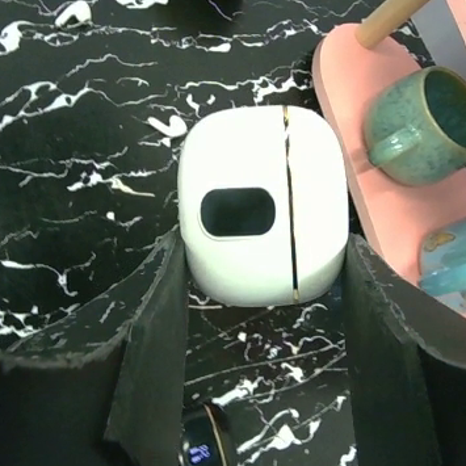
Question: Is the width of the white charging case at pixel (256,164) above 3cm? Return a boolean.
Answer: True

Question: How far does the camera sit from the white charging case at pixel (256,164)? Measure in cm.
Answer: ~12.9cm

